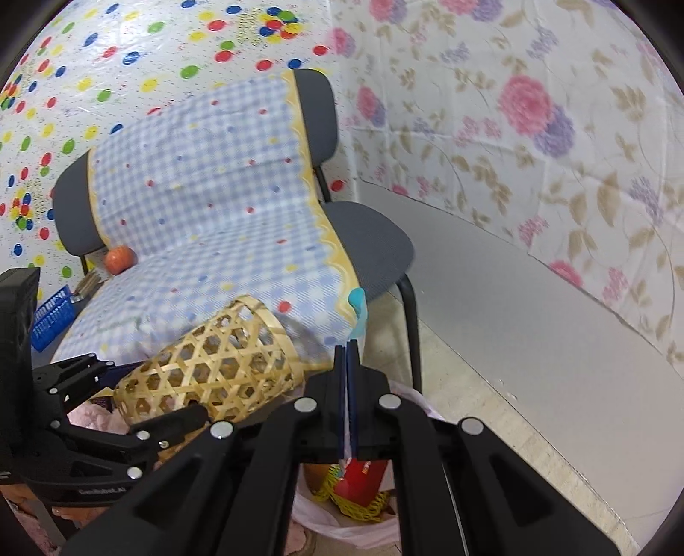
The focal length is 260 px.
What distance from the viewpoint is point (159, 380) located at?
0.13m

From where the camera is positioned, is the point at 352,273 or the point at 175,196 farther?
the point at 175,196

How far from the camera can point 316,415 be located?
74 mm

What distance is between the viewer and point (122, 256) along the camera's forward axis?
1.552ft

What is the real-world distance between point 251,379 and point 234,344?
2.8 cm

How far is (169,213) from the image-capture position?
50.7 cm

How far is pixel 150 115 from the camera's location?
0.41 meters

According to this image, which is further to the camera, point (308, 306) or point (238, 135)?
point (238, 135)

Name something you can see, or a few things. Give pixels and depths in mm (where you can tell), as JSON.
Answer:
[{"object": "blue crate", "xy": [51, 317]}, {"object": "blue checked cloth", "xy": [205, 193], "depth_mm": 516}, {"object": "orange fruit", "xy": [119, 259], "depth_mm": 468}, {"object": "grey chair", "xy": [376, 240], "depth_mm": 374}, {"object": "basket", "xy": [213, 368], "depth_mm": 149}, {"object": "white plastic trash bag", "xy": [342, 530]}]

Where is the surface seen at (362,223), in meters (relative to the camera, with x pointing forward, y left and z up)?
(0.426, -0.036, 0.108)

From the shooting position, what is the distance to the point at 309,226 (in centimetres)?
46.2

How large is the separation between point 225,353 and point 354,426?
0.11 m

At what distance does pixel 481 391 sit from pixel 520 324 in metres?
0.26

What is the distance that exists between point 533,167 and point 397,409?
46.4 centimetres

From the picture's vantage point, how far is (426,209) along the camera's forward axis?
637mm

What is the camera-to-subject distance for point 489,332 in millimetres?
577

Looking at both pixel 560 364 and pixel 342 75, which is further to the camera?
pixel 342 75

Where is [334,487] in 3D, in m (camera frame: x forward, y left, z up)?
(0.355, 0.010, -0.335)
